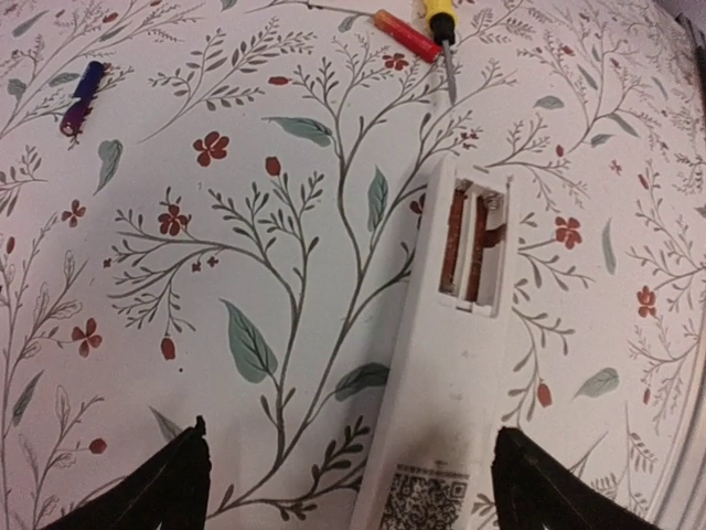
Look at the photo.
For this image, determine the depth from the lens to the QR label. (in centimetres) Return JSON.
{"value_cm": 9.9}
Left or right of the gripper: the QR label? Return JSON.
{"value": "right"}
